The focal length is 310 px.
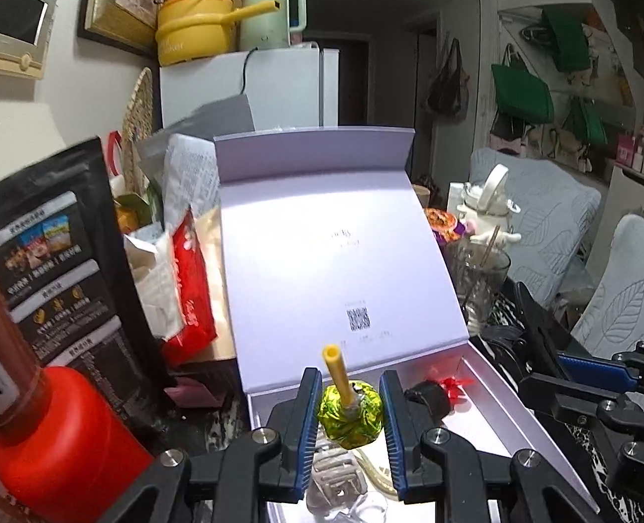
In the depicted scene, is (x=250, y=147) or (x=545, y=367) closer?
(x=545, y=367)

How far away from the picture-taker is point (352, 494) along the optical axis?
0.585 ft

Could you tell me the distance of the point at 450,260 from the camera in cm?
35.3

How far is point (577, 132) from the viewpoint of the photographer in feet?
4.956

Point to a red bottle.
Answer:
(65,439)

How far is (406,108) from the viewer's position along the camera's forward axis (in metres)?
2.784

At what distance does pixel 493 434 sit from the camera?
0.227 meters

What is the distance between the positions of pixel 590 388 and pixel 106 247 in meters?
0.303

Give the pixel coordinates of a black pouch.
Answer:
(60, 260)

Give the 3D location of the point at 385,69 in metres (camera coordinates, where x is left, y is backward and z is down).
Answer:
(-0.659, -2.922, -2.206)

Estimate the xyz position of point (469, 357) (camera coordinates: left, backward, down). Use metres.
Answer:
(-0.149, -0.272, 0.095)

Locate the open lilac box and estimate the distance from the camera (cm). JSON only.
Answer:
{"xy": [497, 399], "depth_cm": 23.0}

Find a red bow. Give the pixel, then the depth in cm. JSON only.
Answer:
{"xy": [455, 390], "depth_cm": 26.5}

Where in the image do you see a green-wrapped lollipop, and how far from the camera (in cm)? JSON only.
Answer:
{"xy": [349, 416], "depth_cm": 9.4}

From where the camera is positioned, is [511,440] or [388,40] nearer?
[511,440]

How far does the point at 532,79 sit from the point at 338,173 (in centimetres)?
186.0

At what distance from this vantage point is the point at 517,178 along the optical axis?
0.692 metres

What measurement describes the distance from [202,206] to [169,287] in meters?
0.150

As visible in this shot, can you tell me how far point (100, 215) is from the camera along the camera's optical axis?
0.595 feet

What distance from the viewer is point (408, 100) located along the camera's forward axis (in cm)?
271.5

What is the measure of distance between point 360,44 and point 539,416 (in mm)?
3903

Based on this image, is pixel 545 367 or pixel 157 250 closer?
pixel 545 367
